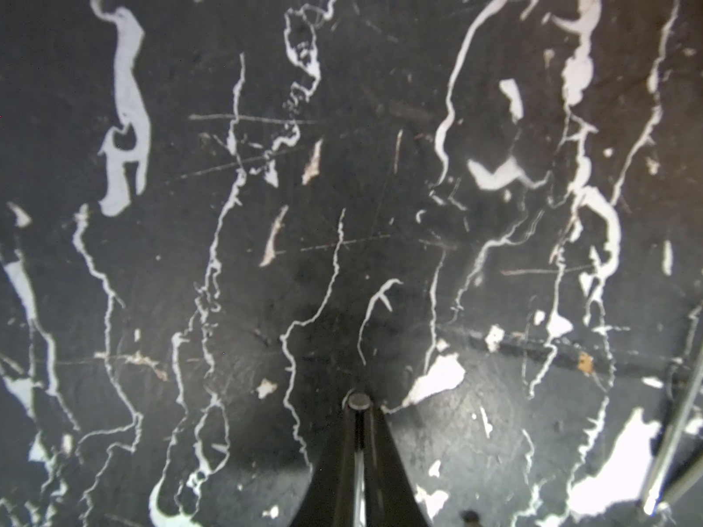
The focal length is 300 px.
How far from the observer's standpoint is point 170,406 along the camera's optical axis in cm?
9.0

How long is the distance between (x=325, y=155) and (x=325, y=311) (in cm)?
4.0

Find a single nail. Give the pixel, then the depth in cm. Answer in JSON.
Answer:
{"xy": [356, 401], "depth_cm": 9.0}

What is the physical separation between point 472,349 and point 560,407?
35 millimetres

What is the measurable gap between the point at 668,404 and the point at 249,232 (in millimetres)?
138

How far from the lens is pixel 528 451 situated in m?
0.09

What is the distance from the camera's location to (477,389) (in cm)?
9.0

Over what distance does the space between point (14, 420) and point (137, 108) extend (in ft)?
0.30

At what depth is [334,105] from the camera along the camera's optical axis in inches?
2.98

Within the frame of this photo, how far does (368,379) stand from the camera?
8.9cm

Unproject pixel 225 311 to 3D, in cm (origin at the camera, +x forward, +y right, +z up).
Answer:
(8.5, -3.6, -1.3)

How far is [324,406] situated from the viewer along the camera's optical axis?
0.09m

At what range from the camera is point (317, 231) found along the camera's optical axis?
0.267ft

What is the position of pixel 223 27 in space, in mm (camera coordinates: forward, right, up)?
(73, -31, 55)

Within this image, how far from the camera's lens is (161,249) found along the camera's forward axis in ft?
0.27
